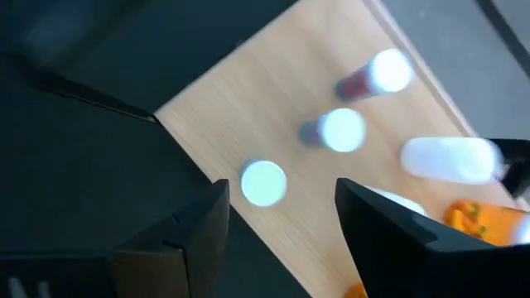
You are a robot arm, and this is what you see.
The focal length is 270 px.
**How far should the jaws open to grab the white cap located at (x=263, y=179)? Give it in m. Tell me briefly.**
For the white cap located at (x=263, y=179), the width is 0.026 m.

